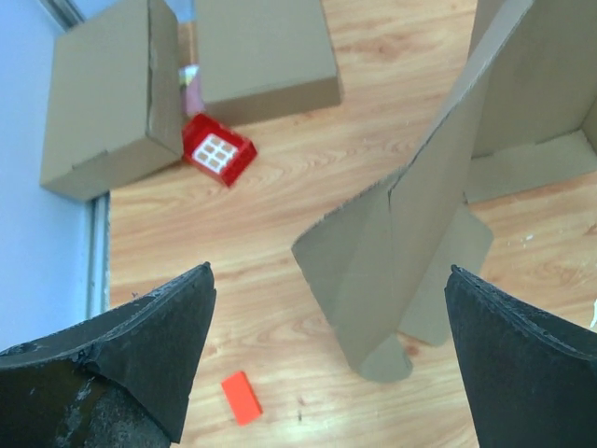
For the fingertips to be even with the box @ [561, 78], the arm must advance 32.3 centimeters.
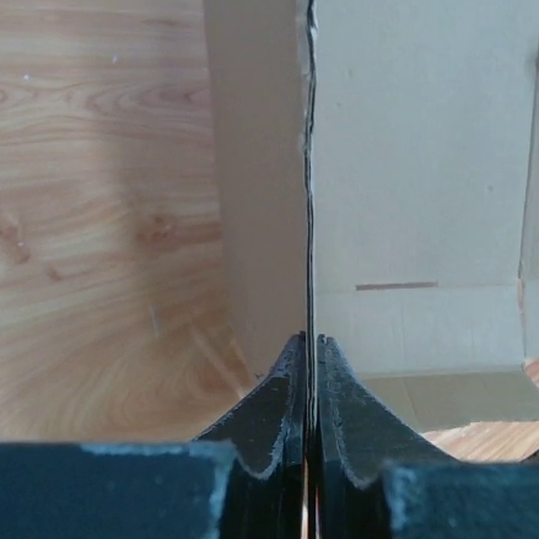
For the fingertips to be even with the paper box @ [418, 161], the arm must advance 20.1 centimeters.
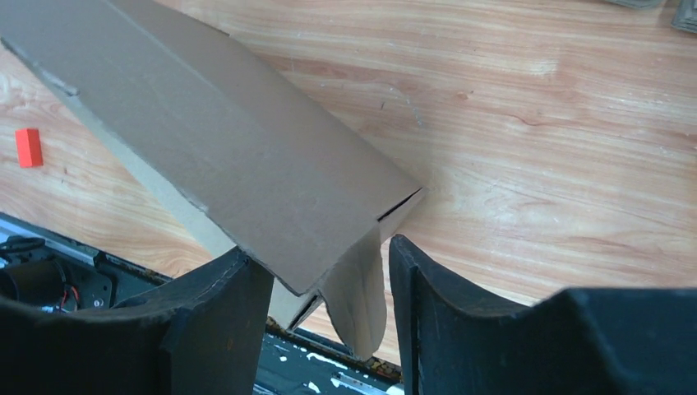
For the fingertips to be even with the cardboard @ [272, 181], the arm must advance 1.1 centimeters.
